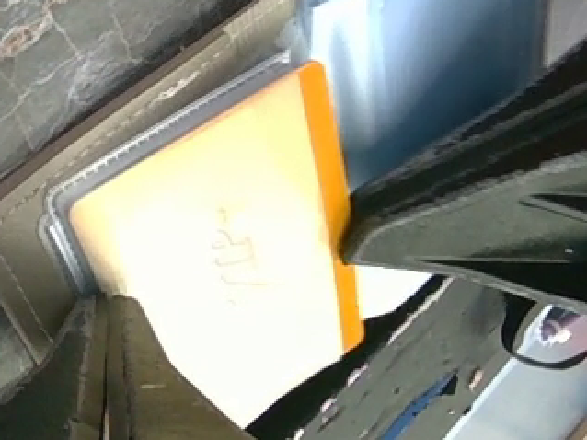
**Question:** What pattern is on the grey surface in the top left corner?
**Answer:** Pale, marble-like veins

**Question:** Which is more close to camera, the surface at (113, 102) or the orange credit card at pixel (227, 258)?
**Answer:** surface at (113, 102)

**Question:** Determine whether the surface at (103, 293) is positioned farther from the camera than the surface at (124, 343).
**Answer:** yep

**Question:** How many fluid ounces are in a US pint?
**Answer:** 16 fluid ounces

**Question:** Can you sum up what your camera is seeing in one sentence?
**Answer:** Two dark gripper fingers are around a flat, pale yellow and orange card-like item that lies in what looks like a wallet or case, with a grey veined surface in the corner.

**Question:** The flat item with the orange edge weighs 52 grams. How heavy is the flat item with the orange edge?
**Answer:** 52 grams

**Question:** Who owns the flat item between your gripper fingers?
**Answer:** I can't tell from the photo.

